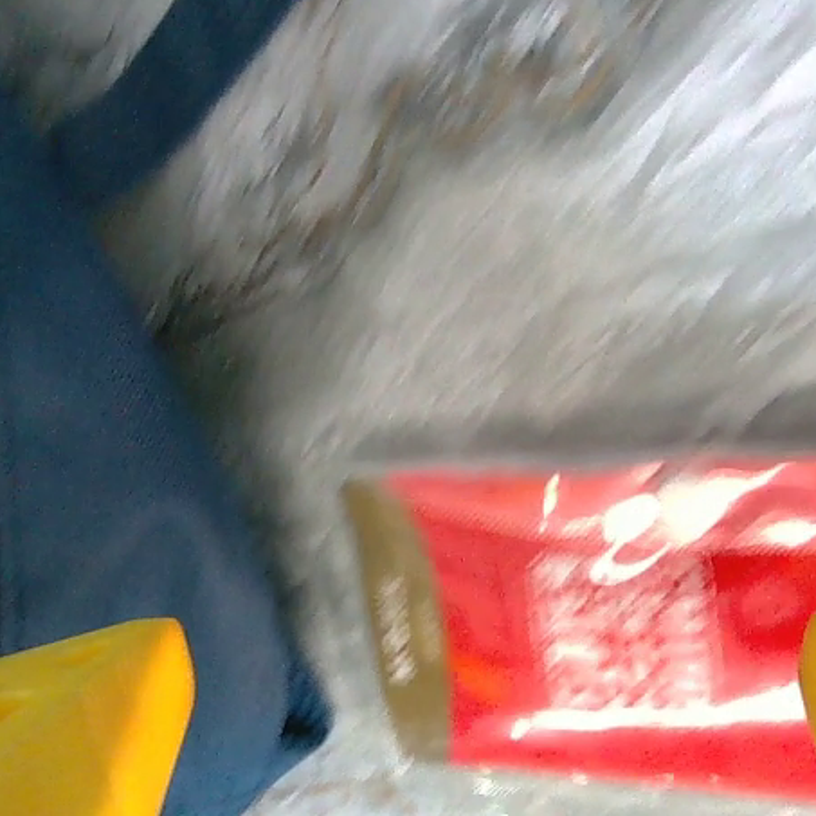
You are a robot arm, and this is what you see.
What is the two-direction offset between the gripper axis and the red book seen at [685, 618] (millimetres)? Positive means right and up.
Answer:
[38, -30]
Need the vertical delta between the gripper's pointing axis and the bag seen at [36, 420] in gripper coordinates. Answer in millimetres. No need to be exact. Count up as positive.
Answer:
10
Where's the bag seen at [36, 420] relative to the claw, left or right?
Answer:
left
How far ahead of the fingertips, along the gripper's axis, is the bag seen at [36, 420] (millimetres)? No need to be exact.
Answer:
47
